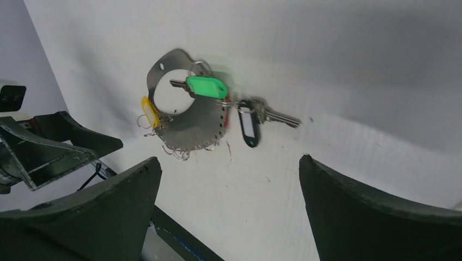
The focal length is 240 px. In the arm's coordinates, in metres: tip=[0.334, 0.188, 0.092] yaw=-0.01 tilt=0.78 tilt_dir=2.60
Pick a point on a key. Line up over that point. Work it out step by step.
Key: pixel (267, 115)
Where the gripper would land: (286, 120)
Error right in the image ≈ -0.019 m
Error up in the image ≈ -0.001 m
Image right, in the arm's axes = (cos(yaw), sin(yaw)) = (cos(-0.01), sin(-0.01)) = (1.000, -0.010)
Image up, in the arm's axes = (-sin(yaw), cos(yaw)) = (0.010, 1.000)
Move = error right × image right + error up × image up = -0.019 × (1.000, -0.010) + (-0.001) × (0.010, 1.000) = (-0.019, -0.001) m
Target = tip + move = (0.334, 0.188) + (-0.019, -0.001) = (0.315, 0.187) m
Distance to move = √((-0.019)² + (-0.001)²) = 0.019 m
Lined up before moving (within 0.02 m)? 0.019 < 0.02, so yes
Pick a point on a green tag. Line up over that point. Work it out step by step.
Green tag: pixel (207, 86)
Where the gripper would land: (286, 120)
Error right in the image ≈ -0.078 m
Error up in the image ≈ 0.016 m
Image right, in the arm's axes = (cos(yaw), sin(yaw)) = (cos(-0.01), sin(-0.01)) = (1.000, -0.010)
Image up, in the arm's axes = (-sin(yaw), cos(yaw)) = (0.010, 1.000)
Move = error right × image right + error up × image up = -0.078 × (1.000, -0.010) + 0.016 × (0.010, 1.000) = (-0.078, 0.017) m
Target = tip + move = (0.334, 0.188) + (-0.078, 0.017) = (0.256, 0.205) m
Distance to move = √((-0.078)² + 0.017²) = 0.080 m
Lined up before moving (within 0.02 m)? 0.080 ≥ 0.02, so no
